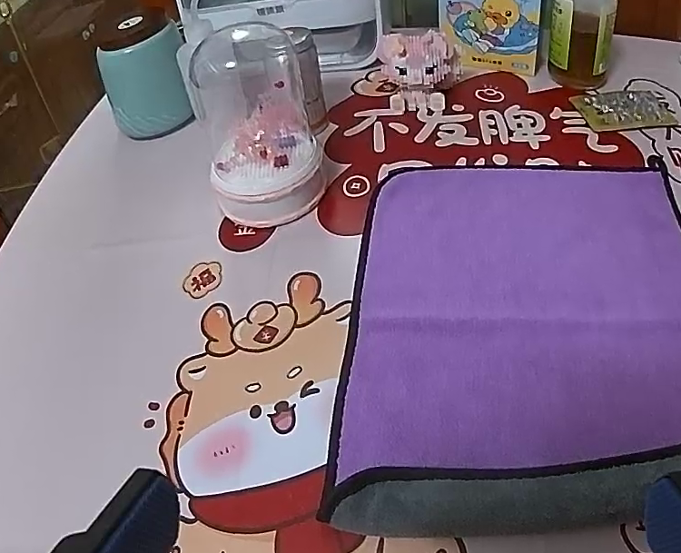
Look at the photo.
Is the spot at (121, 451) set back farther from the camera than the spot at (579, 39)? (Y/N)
N.
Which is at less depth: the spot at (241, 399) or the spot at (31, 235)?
The spot at (241, 399).
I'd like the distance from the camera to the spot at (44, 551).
33.2 cm.
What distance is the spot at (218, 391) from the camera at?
40.1 cm.
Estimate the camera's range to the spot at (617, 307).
39.3 cm.
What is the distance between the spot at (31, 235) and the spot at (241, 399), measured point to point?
35.4 cm.
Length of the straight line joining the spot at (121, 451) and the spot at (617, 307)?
39.2 cm.
